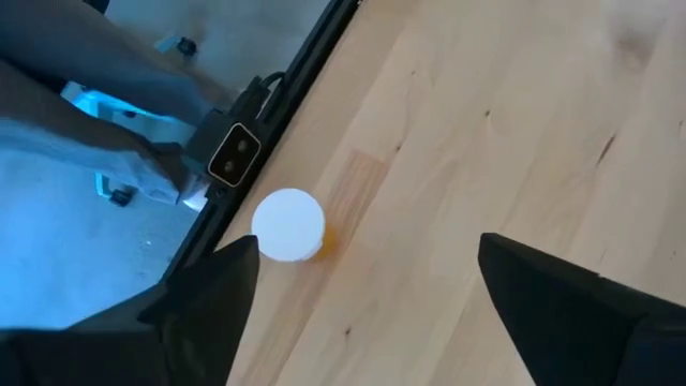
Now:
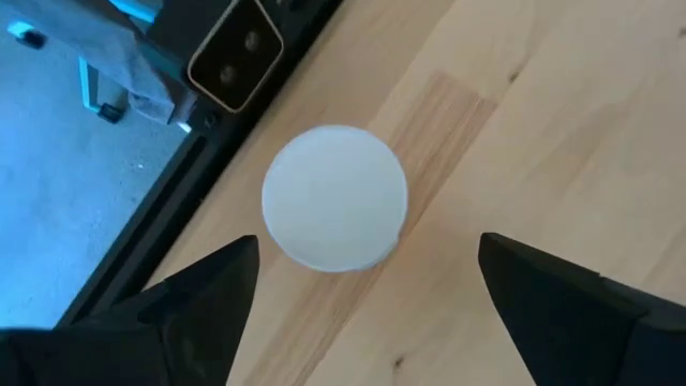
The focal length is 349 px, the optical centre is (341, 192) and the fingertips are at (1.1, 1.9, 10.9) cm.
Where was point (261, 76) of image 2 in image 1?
[247, 165]
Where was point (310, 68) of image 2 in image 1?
[276, 158]
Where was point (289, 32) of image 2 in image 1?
[263, 138]
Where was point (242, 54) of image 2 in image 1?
[237, 154]
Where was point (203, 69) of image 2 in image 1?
[216, 164]
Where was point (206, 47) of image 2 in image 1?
[218, 154]
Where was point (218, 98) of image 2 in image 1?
[224, 179]
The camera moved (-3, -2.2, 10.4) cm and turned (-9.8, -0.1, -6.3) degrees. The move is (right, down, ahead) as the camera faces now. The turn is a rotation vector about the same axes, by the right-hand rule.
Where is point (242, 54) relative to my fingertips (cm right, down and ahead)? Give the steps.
Match in image 1: (237, 154)
Lens distortion: small
Without the rotation = (237, 154) rotated by (9.8, 0.1, 6.3) degrees = (242, 80)
Shift in y = 80 - 54 = 26 px
Pixels from centre = 80 - 192 = -112 px
Depth = (focal length · move down - pixels from centre · move ahead) / shift = (349 · (-2.2) - (-112) · 10.4) / 26 = (-767.8 - (-1164.8)) / 26 = 397 / 26 = 15.3 cm
Right of the camera = (x - centre x) · depth / focal length = (242 - 341) · 15.3 / 349 = -4.3 cm
Down from the camera = (y - centre y) · depth / focal length = (54 - 192) · 15.3 / 349 = -6.0 cm
From the fingertips = (right, down, depth) - fingertips = (-4.3, -6.0, 15.3) - (1.1, 1.9, 10.9) = (-5.4, -7.9, 4.4) cm
Is that point where the fingertips would close? no
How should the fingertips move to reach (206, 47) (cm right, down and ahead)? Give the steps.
Match in image 1: (218, 154)
Lens distortion: small
Without the rotation = (218, 154) rotated by (9.8, 0.1, 6.3) degrees = (223, 78)
Shift in y = 78 - 47 = 31 px
Pixels from centre = 78 - 192 = -114 px
Depth = (focal length · move down - pixels from centre · move ahead) / shift = (349 · (-2.2) - (-114) · 10.4) / 31 = (-767.8 - (-1185.6)) / 31 = 417.8 / 31 = 13.5 cm
Right of the camera = (x - centre x) · depth / focal length = (206 - 341) · 13.5 / 349 = -5.2 cm
Down from the camera = (y - centre y) · depth / focal length = (47 - 192) · 13.5 / 349 = -5.6 cm
From the fingertips = (right, down, depth) - fingertips = (-5.2, -5.6, 13.5) - (1.1, 1.9, 10.9) = (-6.3, -7.5, 2.6) cm
Is that point where the fingertips would close? no
